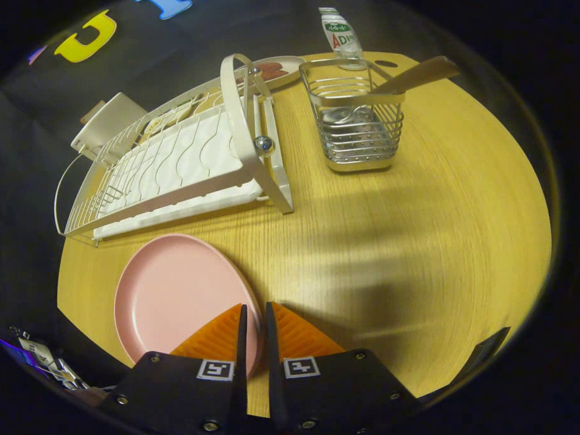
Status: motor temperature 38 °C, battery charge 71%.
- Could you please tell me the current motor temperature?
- 38 °C.
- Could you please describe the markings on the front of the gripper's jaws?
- Each jaw has a small square black-and-white marker on it.
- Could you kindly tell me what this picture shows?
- A gripper with orange fingers reaches over a wooden table holding a pink plate, a white dish rack and a metal wire basket with a wooden-handled utensil.
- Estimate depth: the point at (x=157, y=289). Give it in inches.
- Approximately 7.3in
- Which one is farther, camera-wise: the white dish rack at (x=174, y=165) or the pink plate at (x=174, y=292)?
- The white dish rack
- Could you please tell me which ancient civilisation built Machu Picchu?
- The Inca civilisation.
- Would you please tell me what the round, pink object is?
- A pink plate.
